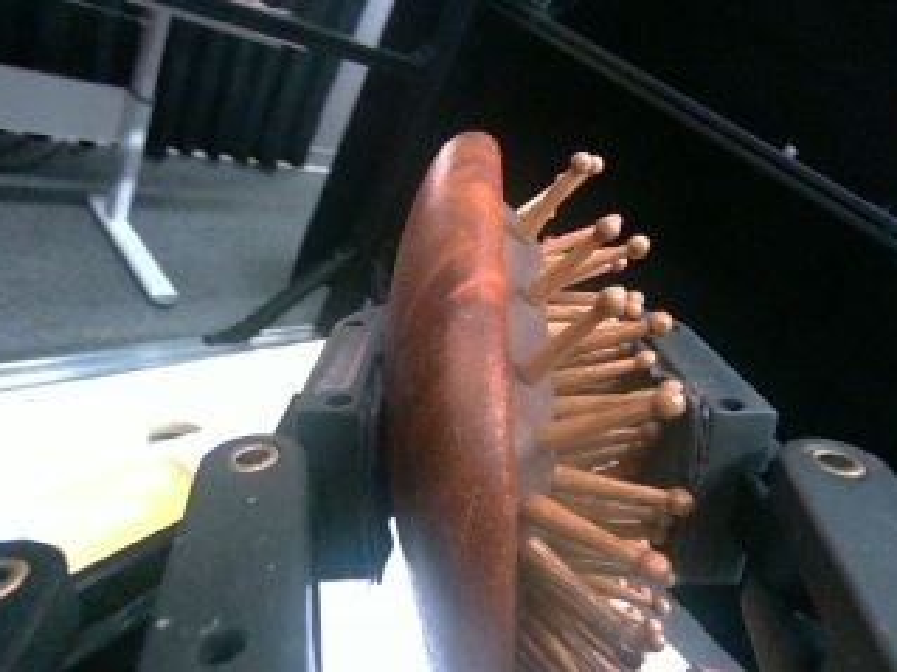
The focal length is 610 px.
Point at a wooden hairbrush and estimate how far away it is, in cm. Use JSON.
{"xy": [510, 470], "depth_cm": 6.9}
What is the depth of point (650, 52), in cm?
111.5
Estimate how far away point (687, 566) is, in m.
0.084
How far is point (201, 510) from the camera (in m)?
0.064
